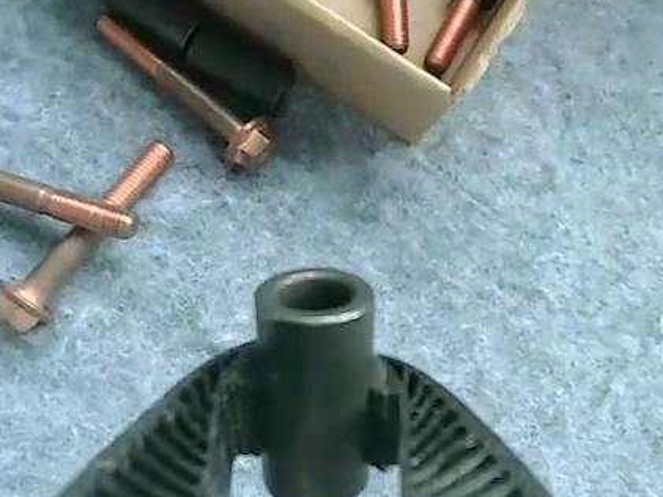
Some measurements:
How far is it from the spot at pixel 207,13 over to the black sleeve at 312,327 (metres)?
roughly 0.168 m
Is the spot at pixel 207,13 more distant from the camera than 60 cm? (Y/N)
N
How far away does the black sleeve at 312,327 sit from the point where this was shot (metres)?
roughly 0.104 m
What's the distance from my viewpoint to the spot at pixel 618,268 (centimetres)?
roughly 25.1 cm
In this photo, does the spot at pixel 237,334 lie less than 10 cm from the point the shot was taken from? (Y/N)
N
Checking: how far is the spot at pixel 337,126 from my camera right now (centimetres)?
roughly 25.2 cm
